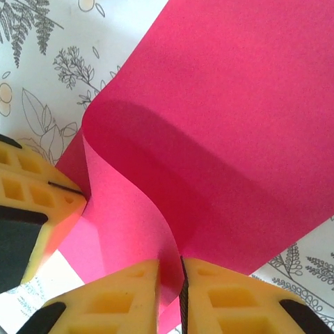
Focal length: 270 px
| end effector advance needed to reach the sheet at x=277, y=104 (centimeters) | 2.3 |
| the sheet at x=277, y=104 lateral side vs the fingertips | right |
